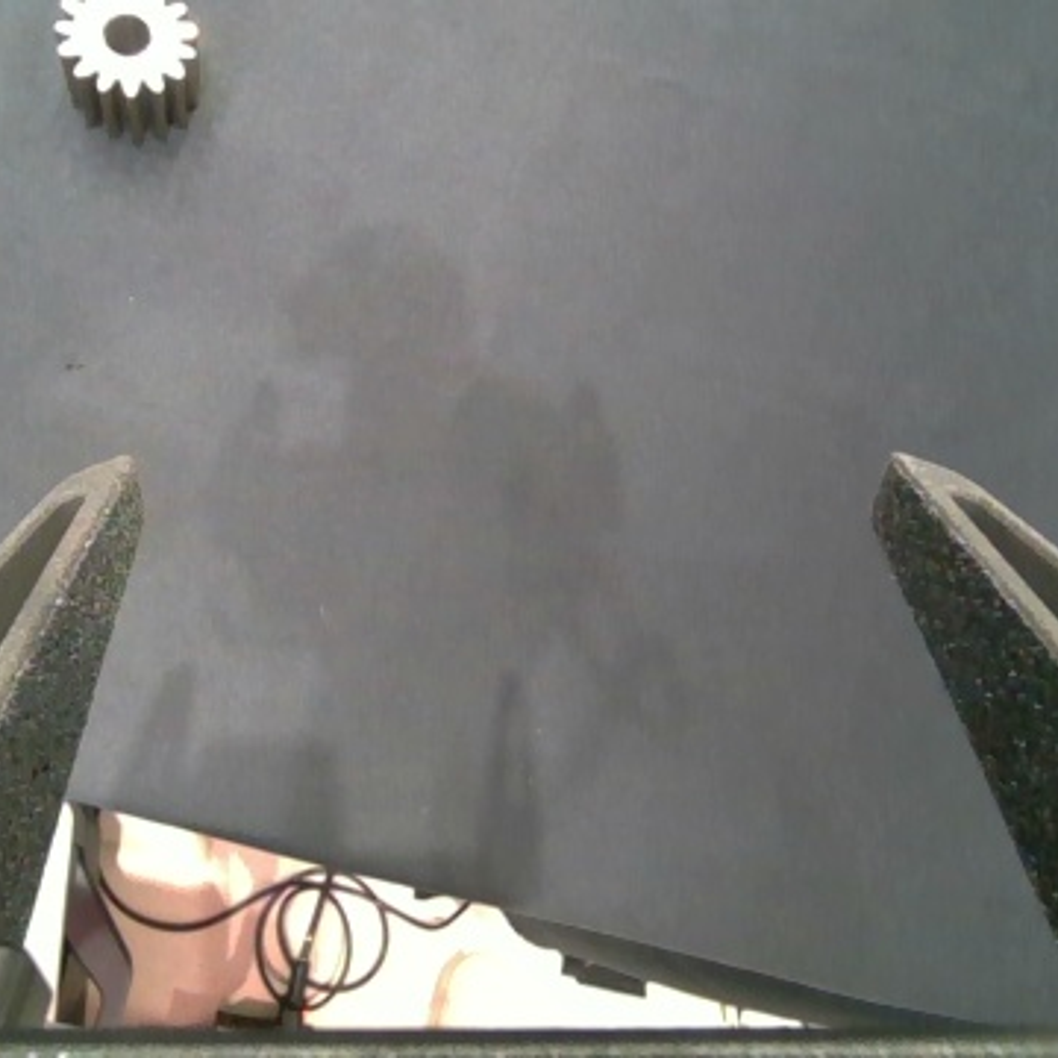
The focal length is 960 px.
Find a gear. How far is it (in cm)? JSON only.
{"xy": [145, 98], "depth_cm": 29.7}
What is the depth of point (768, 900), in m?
0.31
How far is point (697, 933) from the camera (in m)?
0.31
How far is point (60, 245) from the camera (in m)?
0.30
